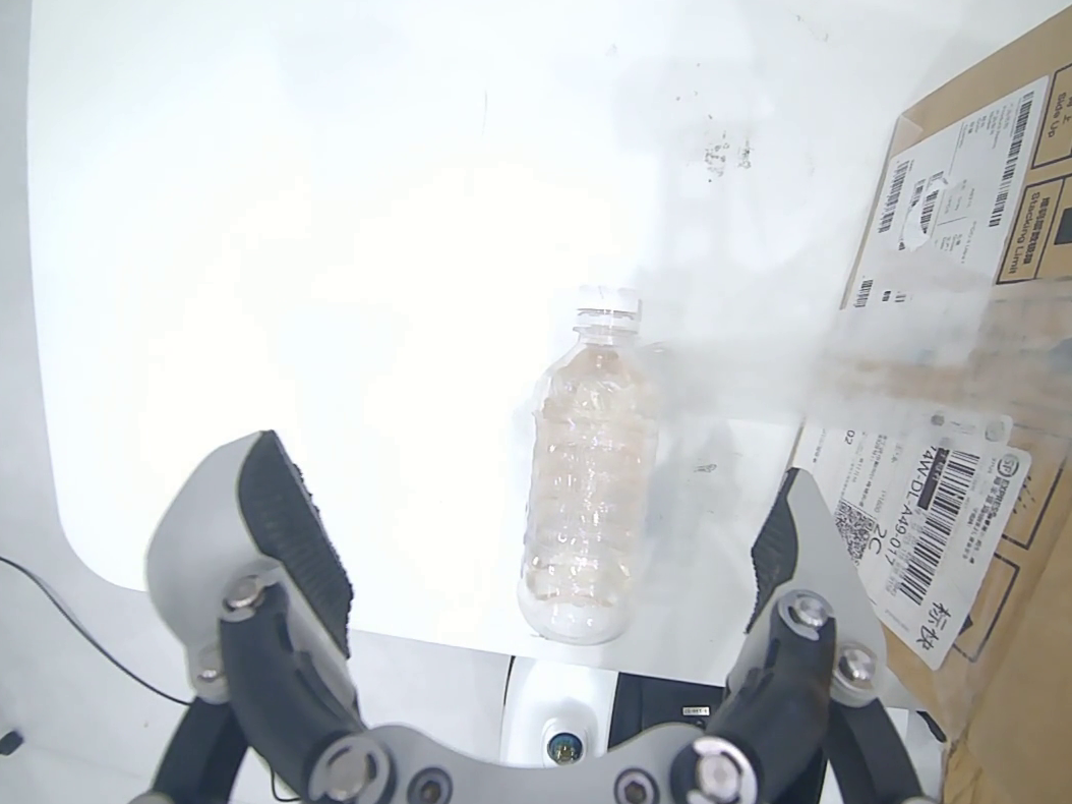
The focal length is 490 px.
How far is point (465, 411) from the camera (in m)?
0.287
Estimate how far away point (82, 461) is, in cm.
31.6
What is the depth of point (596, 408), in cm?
22.2
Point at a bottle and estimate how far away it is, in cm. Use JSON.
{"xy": [593, 454], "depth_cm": 22.8}
